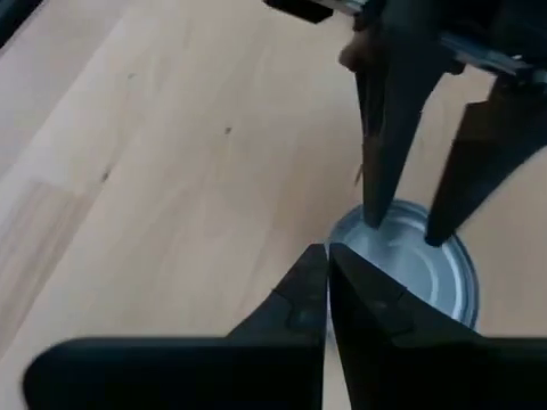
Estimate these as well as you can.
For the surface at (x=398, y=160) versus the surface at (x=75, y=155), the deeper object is the surface at (x=75, y=155).
